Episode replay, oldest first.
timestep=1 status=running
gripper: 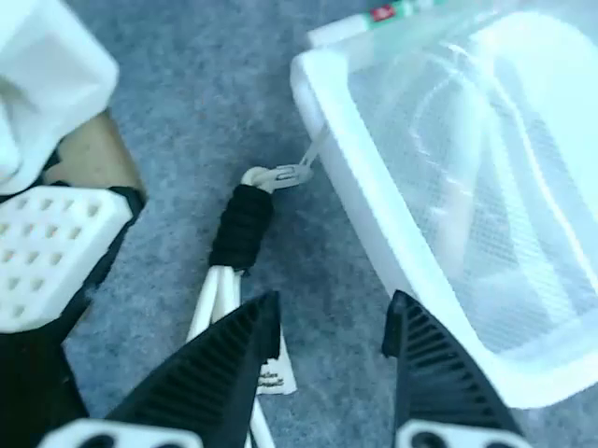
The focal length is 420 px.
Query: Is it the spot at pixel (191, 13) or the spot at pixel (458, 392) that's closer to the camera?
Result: The spot at pixel (458, 392), by the look of it.
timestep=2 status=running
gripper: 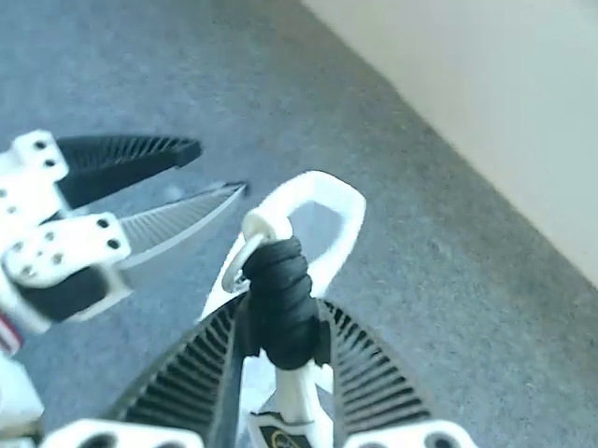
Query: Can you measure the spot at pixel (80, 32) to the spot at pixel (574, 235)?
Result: I get 0.612 metres.
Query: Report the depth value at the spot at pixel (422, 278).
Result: Its depth is about 0.437 metres.
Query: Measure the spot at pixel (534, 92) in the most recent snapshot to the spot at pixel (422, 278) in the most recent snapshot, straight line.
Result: About 0.219 metres.
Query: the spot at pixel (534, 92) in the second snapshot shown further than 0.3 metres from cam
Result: yep
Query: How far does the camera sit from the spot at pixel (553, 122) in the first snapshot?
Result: It's roughly 0.168 metres from the lens.
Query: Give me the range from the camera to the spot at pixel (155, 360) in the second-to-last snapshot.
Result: 0.160 metres.
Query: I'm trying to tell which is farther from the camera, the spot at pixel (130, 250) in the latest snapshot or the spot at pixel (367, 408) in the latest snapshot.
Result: The spot at pixel (130, 250) in the latest snapshot, it's more distant.
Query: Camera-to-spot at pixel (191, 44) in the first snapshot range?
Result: 0.174 metres.
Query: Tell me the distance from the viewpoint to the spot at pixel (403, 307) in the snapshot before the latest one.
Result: Depth: 0.116 metres.
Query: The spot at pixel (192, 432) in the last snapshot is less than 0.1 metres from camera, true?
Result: yep
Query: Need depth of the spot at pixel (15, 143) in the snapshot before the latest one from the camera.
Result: That's 0.129 metres.
